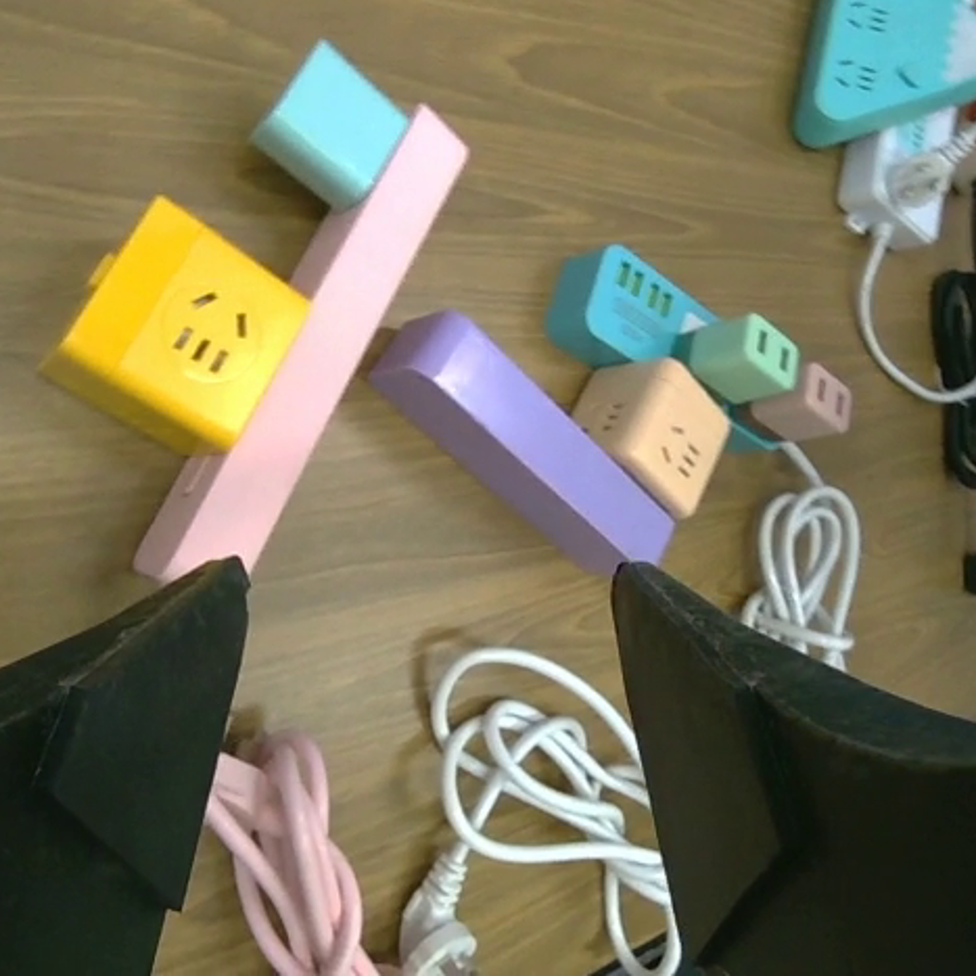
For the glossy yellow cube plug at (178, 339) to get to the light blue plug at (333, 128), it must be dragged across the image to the right.
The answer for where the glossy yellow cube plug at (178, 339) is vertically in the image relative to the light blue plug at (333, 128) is down.
